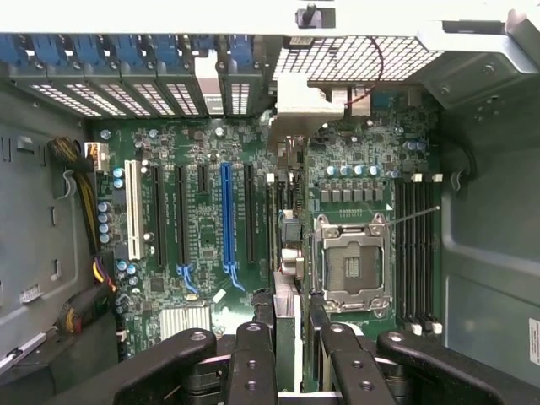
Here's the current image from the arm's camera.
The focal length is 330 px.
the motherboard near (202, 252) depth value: 30 centimeters
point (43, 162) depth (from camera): 23 centimeters
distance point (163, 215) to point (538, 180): 29 centimeters
